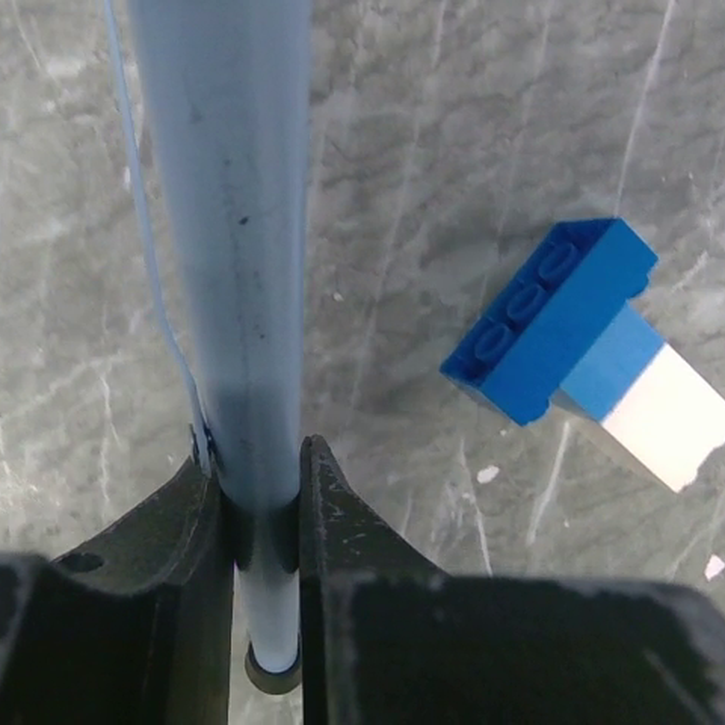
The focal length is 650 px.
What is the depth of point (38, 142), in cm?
18.4
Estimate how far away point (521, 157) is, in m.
0.210
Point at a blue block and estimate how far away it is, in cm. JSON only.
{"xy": [559, 336], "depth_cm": 18.8}
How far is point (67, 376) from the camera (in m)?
0.196
